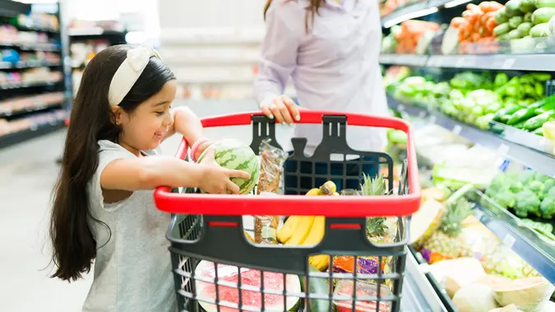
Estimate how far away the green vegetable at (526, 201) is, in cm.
202.7
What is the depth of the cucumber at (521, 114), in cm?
214.3
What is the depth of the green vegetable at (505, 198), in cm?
212.9
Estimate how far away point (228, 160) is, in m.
1.09
